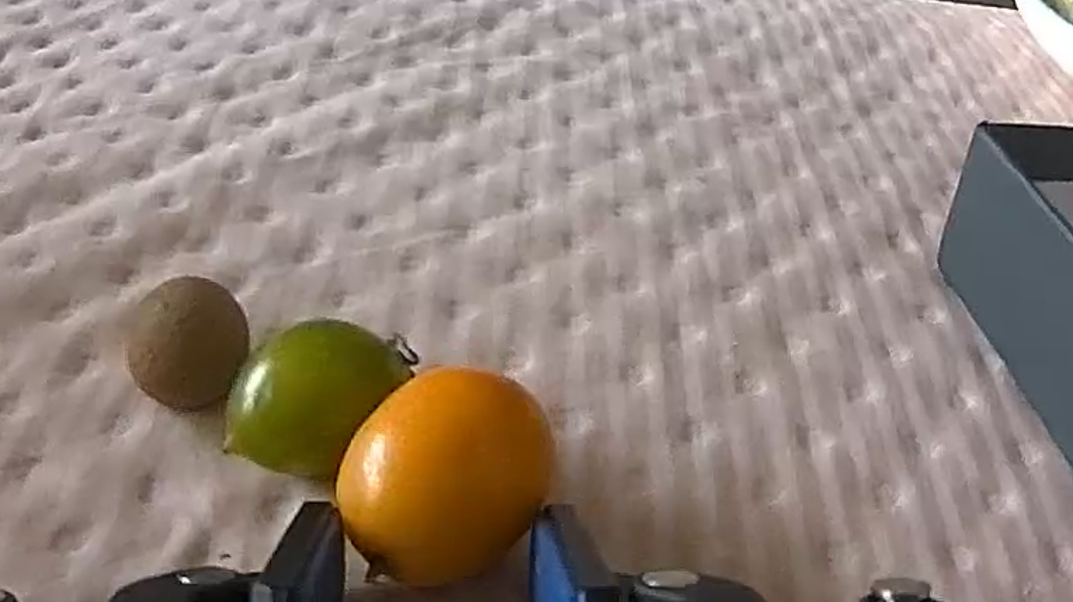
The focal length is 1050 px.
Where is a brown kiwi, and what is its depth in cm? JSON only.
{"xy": [190, 343], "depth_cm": 19.5}
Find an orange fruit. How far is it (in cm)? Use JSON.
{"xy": [445, 476], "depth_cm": 16.1}
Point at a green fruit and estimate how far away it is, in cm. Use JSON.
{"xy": [312, 396], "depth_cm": 17.9}
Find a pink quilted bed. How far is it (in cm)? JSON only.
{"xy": [21, 192], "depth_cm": 25.9}
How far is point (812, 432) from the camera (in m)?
0.206
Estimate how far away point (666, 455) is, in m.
0.199
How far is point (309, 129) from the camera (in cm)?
28.8
